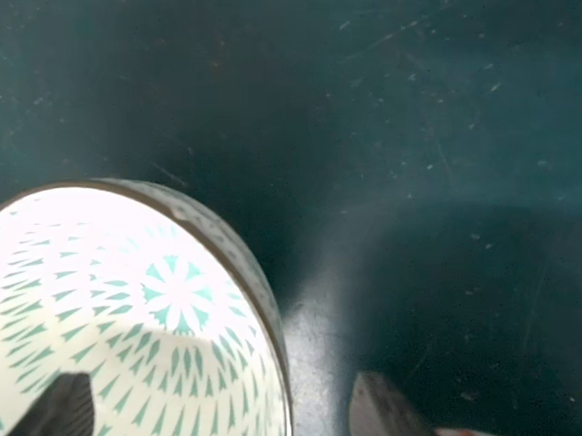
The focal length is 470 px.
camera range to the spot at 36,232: 146 millimeters
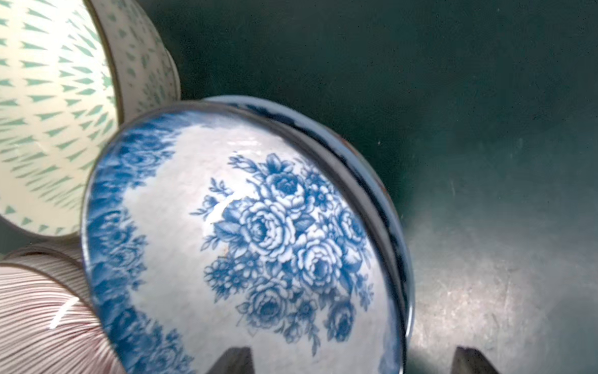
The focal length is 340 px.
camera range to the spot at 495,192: 135 millimeters
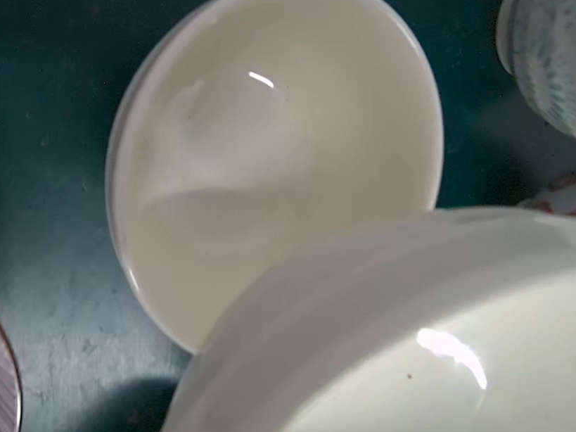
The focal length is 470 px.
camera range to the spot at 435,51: 244 millimeters
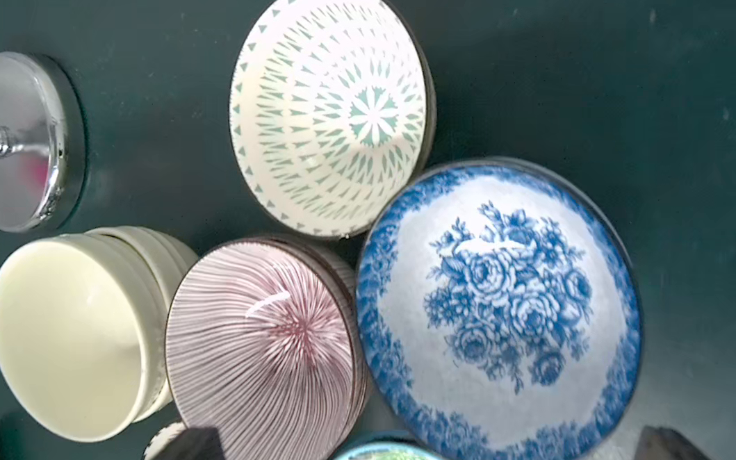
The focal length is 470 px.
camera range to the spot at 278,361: 292 millimeters
